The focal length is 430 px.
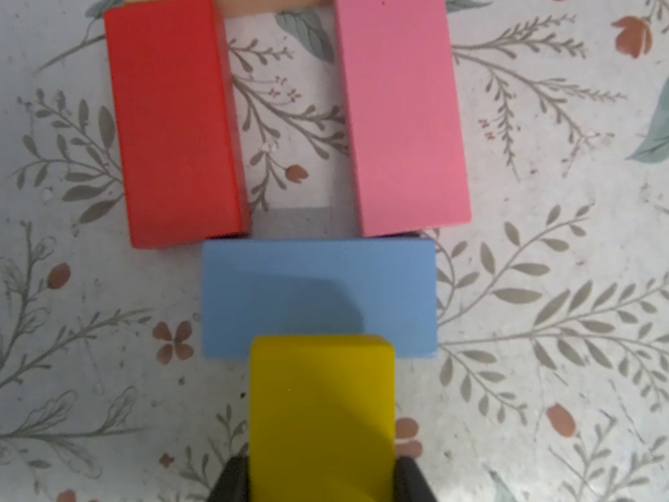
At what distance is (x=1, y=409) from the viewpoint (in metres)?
0.12

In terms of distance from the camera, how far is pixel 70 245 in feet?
0.41

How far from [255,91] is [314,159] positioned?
0.084 feet

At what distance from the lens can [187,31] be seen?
0.11m

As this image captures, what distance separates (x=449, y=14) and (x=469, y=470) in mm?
122

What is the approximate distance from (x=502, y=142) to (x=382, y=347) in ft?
0.24

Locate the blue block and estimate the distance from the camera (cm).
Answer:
[318, 290], 11.0 cm

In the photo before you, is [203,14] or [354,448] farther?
[203,14]

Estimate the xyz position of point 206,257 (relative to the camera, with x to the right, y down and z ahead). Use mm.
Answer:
(-33, 1, 110)

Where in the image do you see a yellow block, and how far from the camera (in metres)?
(321, 403), 0.084 metres

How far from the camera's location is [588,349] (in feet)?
0.41

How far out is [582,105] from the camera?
0.413 ft

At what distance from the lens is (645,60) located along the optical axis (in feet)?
0.41

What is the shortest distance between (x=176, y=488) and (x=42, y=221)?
0.269 ft

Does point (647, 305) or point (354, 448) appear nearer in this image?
point (354, 448)

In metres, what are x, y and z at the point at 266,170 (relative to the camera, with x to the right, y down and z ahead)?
(-0.020, -0.022, 0.125)

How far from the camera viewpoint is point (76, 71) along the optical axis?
0.407ft

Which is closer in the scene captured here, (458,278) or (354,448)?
(354,448)

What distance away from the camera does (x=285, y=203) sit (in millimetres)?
125
